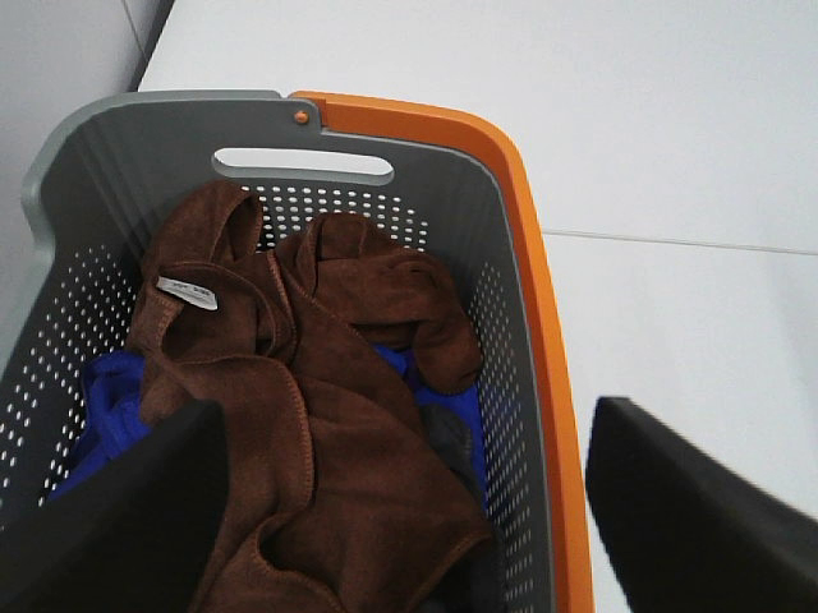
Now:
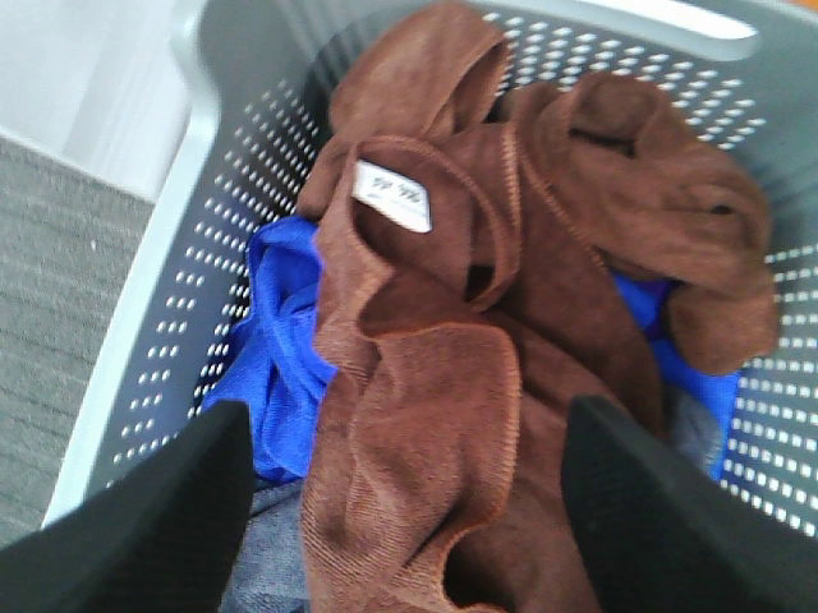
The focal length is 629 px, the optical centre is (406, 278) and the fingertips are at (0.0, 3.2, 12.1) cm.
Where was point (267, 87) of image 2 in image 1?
[91, 245]
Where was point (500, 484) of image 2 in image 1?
[303, 482]
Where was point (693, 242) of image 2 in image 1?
[397, 289]
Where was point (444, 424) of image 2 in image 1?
[248, 440]
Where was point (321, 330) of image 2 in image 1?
[144, 399]
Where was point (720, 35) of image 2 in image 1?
[378, 172]
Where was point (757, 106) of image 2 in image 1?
[417, 212]
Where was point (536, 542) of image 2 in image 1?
[341, 530]
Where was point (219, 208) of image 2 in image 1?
[56, 326]
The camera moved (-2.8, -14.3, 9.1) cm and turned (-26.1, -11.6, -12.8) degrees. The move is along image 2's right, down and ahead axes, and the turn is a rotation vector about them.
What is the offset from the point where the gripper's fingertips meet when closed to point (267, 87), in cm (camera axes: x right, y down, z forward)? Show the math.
Match in image 1: (91, 245)
Lens distortion: small
With the camera's turn undone = (91, 245) rotated by (26.1, 11.6, 12.8) degrees = (251, -120)
Parallax in y = -120 - 87 = -207 px
Pixels from centre = -120 - 278 = -398 px
Depth = (focal length * move down - pixels from centre * move ahead) / parallax = (629 * (-14.3) - (-398) * 9.1) / (-207) = (-8994.7 - (-3621.8)) / (-207) = -5372.9 / (-207) = 26.0 cm
Right of the camera = (x - centre x) * depth / focal length = (267 - 406) * 26.0 / 629 = -5.7 cm
Down from the camera = (y - centre y) * depth / focal length = (87 - 278) * 26.0 / 629 = -7.9 cm
Offset = (right, down, depth) - fingertips = (-5.7, -7.9, 26.0) - (0.0, 3.2, 12.1) = (-5.7, -11.1, 13.9) cm
Would the fingertips close on that exact spot? no
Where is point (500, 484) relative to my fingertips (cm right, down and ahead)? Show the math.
Match in image 1: (303, 482)
Lens distortion: small
With the camera's turn undone = (303, 482) rotated by (26.1, 11.6, 12.8) degrees = (425, 176)
Parallax in y = 176 - 484 = -308 px
Pixels from centre = 176 - 278 = -102 px
Depth = (focal length * move down - pixels from centre * move ahead) / parallax = (629 * (-14.3) - (-102) * 9.1) / (-308) = (-8994.7 - (-928.2)) / (-308) = -8066.5 / (-308) = 26.2 cm
Right of the camera = (x - centre x) * depth / focal length = (500 - 406) * 26.2 / 629 = 3.9 cm
Down from the camera = (y - centre y) * depth / focal length = (484 - 278) * 26.2 / 629 = 8.6 cm
Offset = (right, down, depth) - fingertips = (3.9, 8.6, 26.2) - (0.0, 3.2, 12.1) = (3.9, 5.4, 14.1) cm
Would the fingertips close on that exact spot? no
